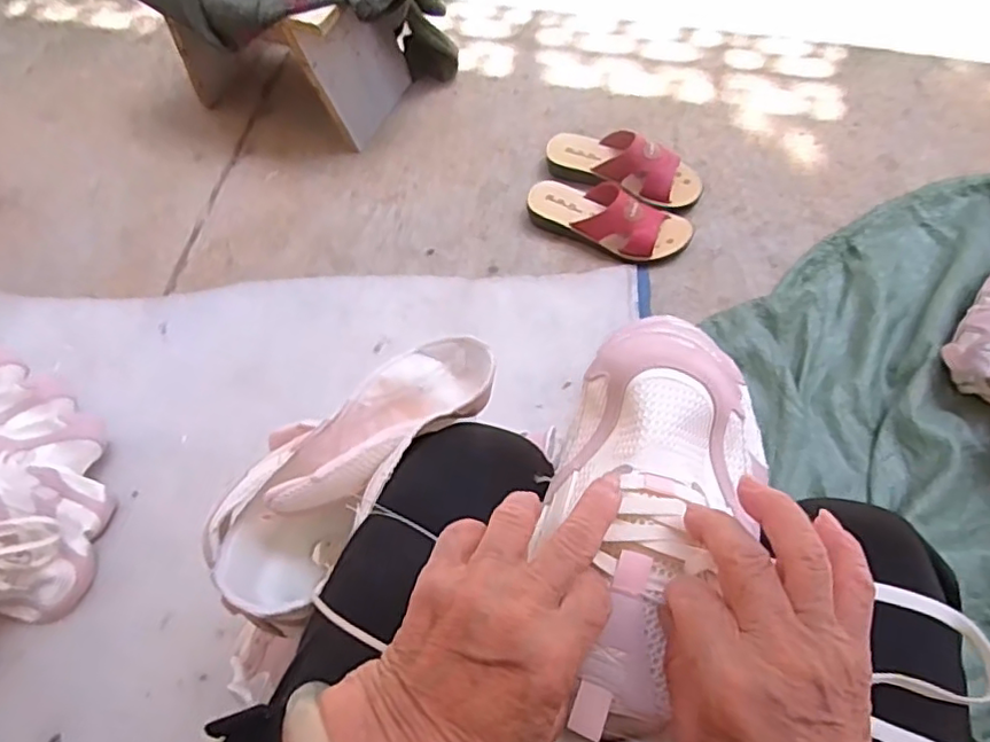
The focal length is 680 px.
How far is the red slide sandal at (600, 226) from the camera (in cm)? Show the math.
Endpoints: (534, 184), (683, 249)
True size ≈ 21.9 cm
Size in pixels = √((683 - 534)² + (249 - 184)²) = 163 px
Distance from the camera = focal length · true size / size in pixels = 680 · 21.9 / 163 = 91.4 cm
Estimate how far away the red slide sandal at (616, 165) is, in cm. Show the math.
Endpoints: (547, 141), (702, 188)
True size ≈ 22.9 cm
Size in pixels = √((702 - 547)² + (188 - 141)²) = 162 px
Distance from the camera = focal length · true size / size in pixels = 680 · 22.9 / 162 = 96.1 cm
